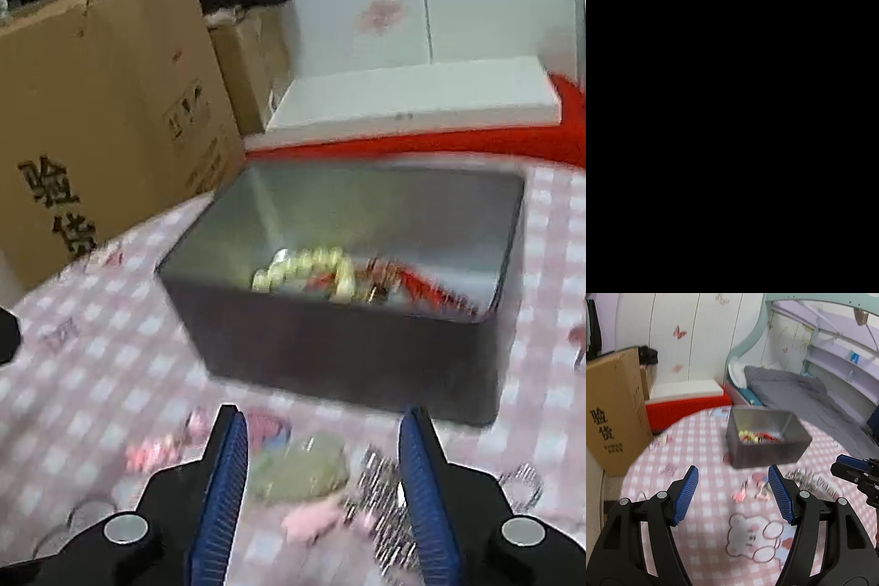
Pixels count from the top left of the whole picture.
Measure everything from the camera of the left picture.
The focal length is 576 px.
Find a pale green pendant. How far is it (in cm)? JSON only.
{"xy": [302, 464], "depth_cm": 22.8}
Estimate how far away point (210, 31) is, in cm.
106.9
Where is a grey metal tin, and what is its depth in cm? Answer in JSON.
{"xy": [348, 343], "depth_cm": 21.4}
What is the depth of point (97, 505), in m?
0.228
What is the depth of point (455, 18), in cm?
126.6
